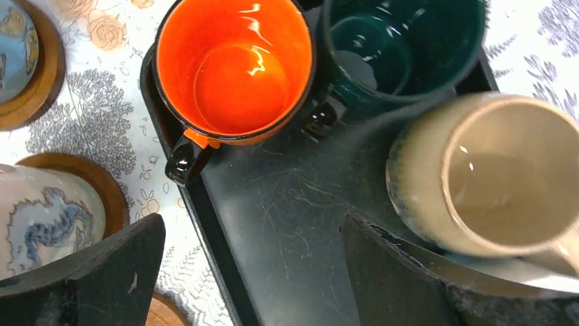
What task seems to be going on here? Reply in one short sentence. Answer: The gripper seems to be placing cups on a tray or picking them up from it.
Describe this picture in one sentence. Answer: A gripper's two dark fingers reach over a black tray holding an orange cup, a dark green cup and a beige cup, on a cloth with a floral pattern.
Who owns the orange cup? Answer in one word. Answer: Unknown
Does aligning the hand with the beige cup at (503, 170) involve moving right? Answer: yes
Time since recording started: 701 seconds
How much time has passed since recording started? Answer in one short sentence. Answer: 701 seconds have passed since recording started.
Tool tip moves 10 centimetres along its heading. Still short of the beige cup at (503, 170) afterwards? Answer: no
